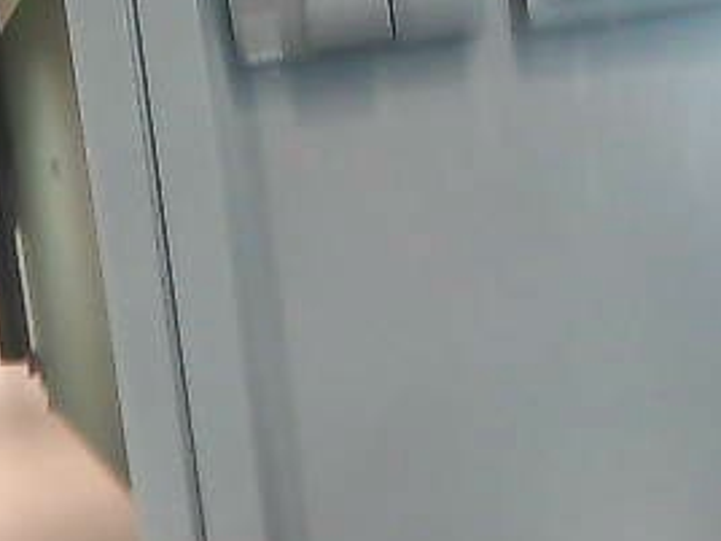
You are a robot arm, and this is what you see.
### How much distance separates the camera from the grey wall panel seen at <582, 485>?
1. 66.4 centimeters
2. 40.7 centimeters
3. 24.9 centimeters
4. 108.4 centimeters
2. 40.7 centimeters

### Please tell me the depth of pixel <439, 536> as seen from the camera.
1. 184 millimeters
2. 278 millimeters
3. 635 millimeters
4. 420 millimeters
4. 420 millimeters

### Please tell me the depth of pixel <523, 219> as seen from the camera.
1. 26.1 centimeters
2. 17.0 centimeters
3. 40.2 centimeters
3. 40.2 centimeters

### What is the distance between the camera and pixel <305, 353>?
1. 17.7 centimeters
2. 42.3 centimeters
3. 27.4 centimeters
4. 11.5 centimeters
2. 42.3 centimeters

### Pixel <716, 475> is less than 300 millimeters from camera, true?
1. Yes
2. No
2. No

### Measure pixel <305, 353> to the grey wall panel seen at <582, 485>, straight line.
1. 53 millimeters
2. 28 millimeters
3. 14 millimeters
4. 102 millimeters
4. 102 millimeters

